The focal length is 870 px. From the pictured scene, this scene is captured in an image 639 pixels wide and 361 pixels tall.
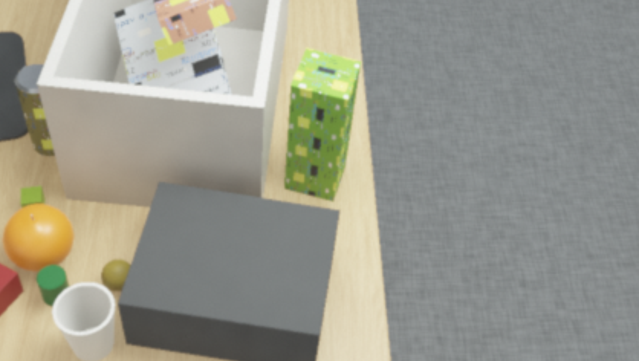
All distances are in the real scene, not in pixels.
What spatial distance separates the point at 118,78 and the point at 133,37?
11.7cm

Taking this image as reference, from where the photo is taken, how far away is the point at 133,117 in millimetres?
1044

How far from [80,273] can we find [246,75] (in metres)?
0.407

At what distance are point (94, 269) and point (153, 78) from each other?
0.891 ft

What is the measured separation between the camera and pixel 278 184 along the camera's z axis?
1225 millimetres

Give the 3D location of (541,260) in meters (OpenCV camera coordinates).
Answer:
(0.588, 0.212, 2.295)

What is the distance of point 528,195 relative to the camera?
2.429 meters

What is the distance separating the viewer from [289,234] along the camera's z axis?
3.465 feet

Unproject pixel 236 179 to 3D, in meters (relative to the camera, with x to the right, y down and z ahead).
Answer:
(-0.106, -0.001, 1.125)

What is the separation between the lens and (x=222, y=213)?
42.08 inches

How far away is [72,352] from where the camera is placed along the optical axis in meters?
1.049

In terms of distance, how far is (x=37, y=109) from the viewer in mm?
1147

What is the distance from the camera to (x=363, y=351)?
107.5 centimetres
